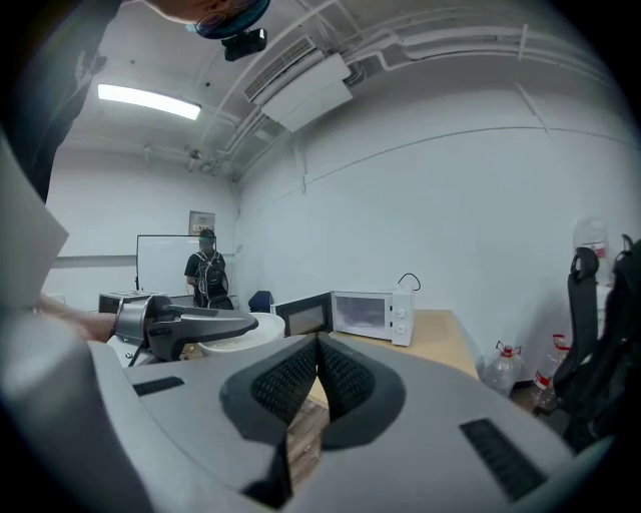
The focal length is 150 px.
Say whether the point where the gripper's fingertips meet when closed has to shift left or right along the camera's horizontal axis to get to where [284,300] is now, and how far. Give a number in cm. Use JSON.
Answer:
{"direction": "left", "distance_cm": 42.1}

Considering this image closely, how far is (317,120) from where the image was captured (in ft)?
5.164

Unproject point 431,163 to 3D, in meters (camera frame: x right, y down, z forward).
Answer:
(0.868, -0.717, 0.908)

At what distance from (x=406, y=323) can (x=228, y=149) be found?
9.522 feet

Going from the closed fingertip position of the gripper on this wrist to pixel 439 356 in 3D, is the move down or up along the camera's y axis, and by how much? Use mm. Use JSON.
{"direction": "down", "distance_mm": 319}

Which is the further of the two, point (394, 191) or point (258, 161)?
point (258, 161)

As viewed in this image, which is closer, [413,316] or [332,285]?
[413,316]

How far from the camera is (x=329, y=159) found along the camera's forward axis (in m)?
1.466

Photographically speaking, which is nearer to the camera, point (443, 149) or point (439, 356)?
point (439, 356)

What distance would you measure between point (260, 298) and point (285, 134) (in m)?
2.338

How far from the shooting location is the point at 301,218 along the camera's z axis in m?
1.656

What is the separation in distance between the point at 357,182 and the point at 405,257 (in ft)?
2.557

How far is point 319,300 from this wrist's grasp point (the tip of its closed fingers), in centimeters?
65.0

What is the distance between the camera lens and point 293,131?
152.4 centimetres

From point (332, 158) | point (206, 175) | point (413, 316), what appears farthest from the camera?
point (206, 175)

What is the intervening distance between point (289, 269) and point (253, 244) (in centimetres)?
88.8

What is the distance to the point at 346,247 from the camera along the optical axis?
52.84 inches

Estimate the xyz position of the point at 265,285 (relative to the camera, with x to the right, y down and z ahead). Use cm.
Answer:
(-75.4, 41.0, 203.4)

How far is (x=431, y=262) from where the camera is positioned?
940 mm

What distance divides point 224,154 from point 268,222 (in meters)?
1.422

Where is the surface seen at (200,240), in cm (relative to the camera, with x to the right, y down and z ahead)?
(-131.5, -16.6, 141.8)

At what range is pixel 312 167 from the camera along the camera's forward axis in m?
1.595

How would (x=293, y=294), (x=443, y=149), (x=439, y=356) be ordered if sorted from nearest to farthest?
(x=439, y=356) → (x=443, y=149) → (x=293, y=294)

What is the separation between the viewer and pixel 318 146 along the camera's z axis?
1.553 m

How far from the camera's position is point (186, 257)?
184.0cm

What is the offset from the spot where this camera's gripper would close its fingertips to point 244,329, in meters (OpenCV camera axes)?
(-0.067, 0.020, 0.026)

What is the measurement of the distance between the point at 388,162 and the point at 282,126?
1.697m
